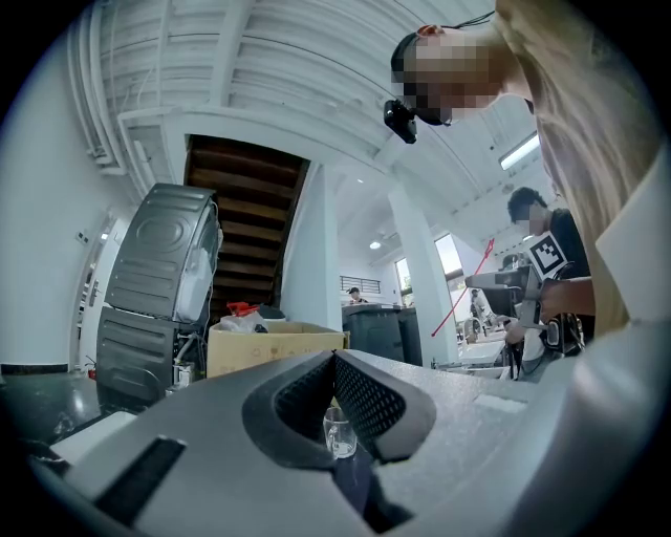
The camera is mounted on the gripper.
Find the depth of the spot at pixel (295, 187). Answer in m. 1.670 metres.
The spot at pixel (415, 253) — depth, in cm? 139.0 centimetres.
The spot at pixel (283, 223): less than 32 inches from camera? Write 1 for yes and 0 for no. 0
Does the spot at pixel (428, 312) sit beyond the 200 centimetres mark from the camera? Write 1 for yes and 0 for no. 0
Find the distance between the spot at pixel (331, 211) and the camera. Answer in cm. 122.9 centimetres.
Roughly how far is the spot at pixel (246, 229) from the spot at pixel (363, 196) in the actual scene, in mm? 2713 millimetres.
